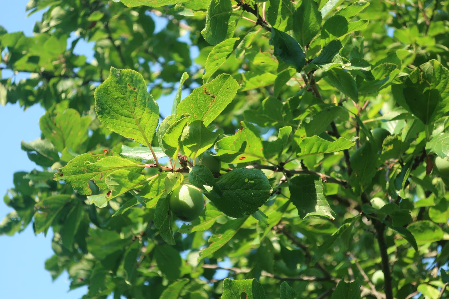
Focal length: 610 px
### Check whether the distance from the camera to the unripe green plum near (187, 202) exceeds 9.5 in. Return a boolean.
true

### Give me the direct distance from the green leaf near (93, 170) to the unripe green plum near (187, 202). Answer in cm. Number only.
8.3

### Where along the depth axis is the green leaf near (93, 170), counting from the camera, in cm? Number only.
49.7

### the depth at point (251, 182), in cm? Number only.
47.1

